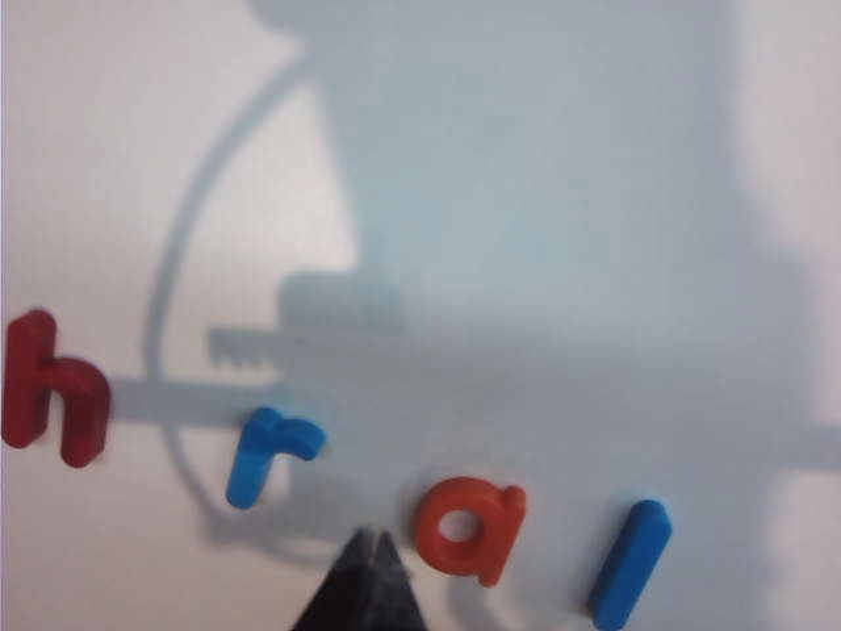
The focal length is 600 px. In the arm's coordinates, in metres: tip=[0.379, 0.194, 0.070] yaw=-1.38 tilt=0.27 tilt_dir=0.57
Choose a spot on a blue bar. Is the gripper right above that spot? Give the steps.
Blue bar: at (628, 563)
Going straight down, the gripper lands at: (404, 445)
Error right in the picture ~ 0.048 m
Error up in the picture ~ -0.021 m
Picture right, in the arm's axes = (cos(yaw), sin(yaw)) = (cos(-1.38), sin(-1.38)) = (0.190, -0.982)
Picture up, in the arm's axes = (-sin(yaw), cos(yaw)) = (0.982, 0.190)
Move = error right * picture right + error up * picture up = 0.048 * (0.190, -0.982) + (-0.021) * (0.982, 0.190) = (-0.012, -0.051) m
Target = tip + move = (0.379, 0.194) + (-0.012, -0.051) = (0.367, 0.143) m
Length of the move = sqrt((-0.012)**2 + (-0.051)**2) = 0.052 m
Lined up (within 0.02 m)? 0.052 >= 0.02, so no
